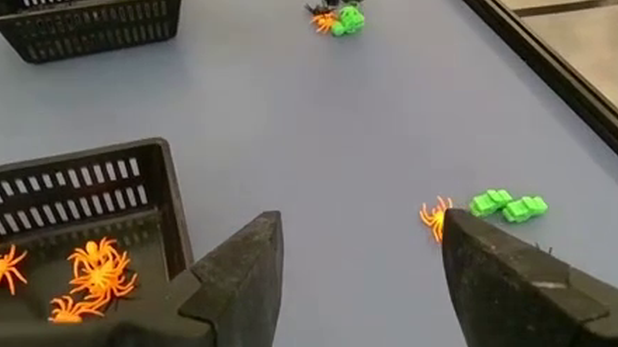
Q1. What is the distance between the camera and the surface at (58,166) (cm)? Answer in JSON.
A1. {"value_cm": 26}

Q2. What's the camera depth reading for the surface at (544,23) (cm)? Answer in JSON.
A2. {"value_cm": 220}

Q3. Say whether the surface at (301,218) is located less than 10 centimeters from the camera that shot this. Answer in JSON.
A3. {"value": false}

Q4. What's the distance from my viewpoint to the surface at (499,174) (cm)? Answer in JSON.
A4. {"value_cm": 36}

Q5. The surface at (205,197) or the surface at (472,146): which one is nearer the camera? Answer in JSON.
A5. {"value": "surface at (205,197)"}

